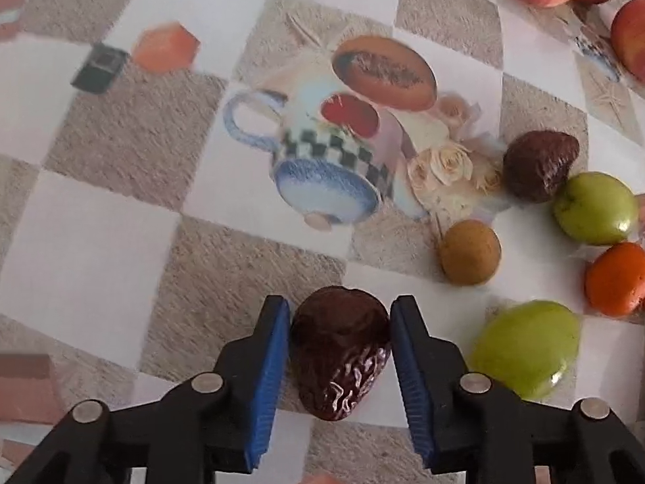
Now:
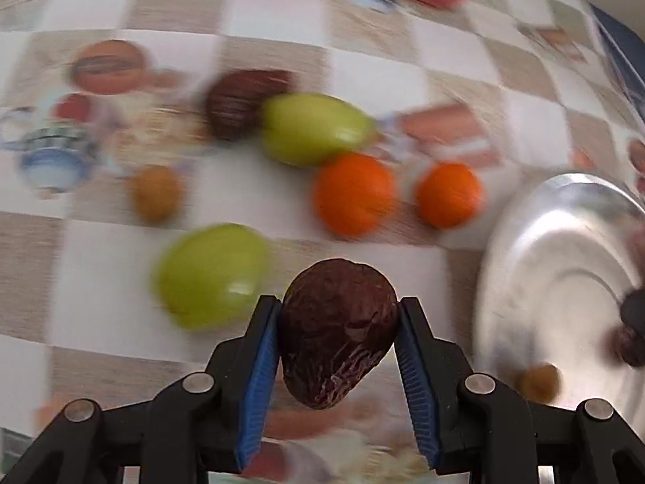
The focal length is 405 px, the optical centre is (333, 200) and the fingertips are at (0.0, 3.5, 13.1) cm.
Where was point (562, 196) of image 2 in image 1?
out of view
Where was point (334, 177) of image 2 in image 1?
[616, 262]
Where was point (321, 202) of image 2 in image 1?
[591, 280]
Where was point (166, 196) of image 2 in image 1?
[492, 261]
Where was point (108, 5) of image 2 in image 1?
out of view
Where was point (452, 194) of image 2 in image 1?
out of view
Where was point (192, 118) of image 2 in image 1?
[484, 163]
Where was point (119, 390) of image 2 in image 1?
[391, 470]
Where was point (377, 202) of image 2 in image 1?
[643, 291]
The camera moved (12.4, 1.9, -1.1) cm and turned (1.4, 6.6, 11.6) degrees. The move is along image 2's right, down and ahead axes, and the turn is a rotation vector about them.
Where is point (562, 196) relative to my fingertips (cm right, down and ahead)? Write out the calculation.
In image 1: out of view, so can't triangulate
Estimated depth ~ 23.4 cm
Right of the camera ~ 14.9 cm
Down from the camera ~ -0.3 cm
From the fingertips = (right, down, depth) - fingertips = (14.9, -0.3, 23.4) - (0.0, 3.5, 13.1) = (14.9, -3.8, 10.3) cm
Would closing now pinch that exact spot? no
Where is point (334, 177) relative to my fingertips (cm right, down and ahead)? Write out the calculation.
In image 1: (616, 262)
Lens distortion: too large to triangulate
Estimated depth ~ 18.2 cm
Right of the camera = (x - centre x) * depth / focal length = (334 - 333) * 18.2 / 405 = 0.0 cm
Down from the camera = (y - centre y) * depth / focal length = (177 - 200) * 18.2 / 405 = -1.0 cm
From the fingertips = (right, down, depth) - fingertips = (0.0, -1.0, 18.2) - (0.0, 3.5, 13.1) = (0.0, -4.5, 5.1) cm
Would closing now pinch that exact spot? no
